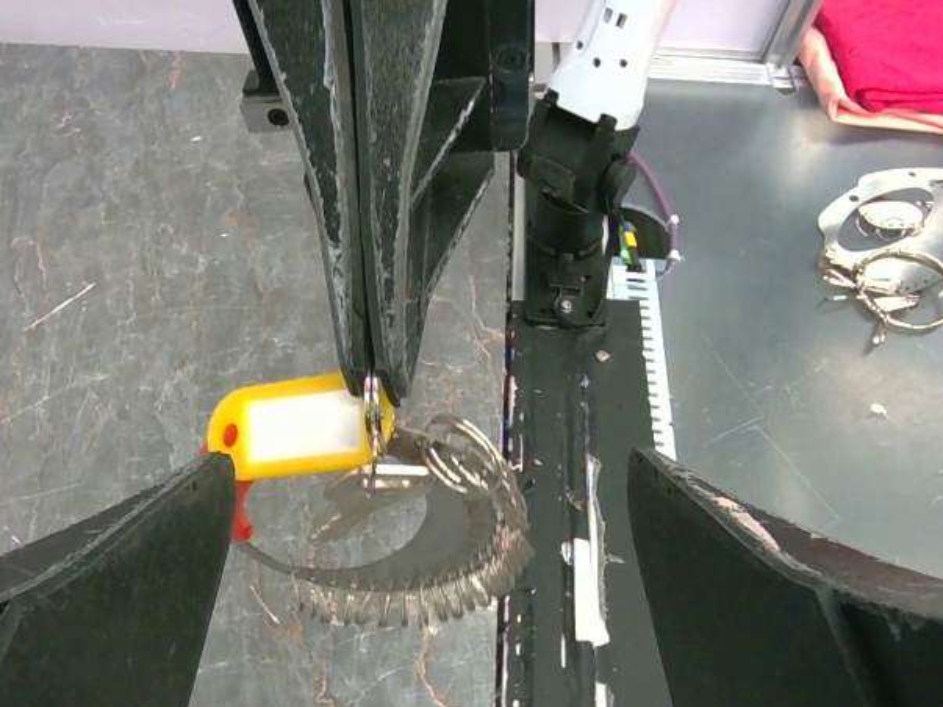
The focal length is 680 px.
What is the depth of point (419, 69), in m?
0.12
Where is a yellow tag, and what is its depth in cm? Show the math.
Location: (290, 423)
Endpoints: (279, 381), (293, 474)
Span in pixels = sqrt((293 - 279)^2 + (474 - 381)^2) = 94 px
Physical span: about 2.2 cm
Depth = focal length * physical span / span in pixels = 680 * 2.2 / 94 = 15.9 cm
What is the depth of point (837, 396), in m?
0.54
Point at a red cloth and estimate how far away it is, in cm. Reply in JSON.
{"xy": [925, 61], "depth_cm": 71.2}
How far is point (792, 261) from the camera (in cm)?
61.8
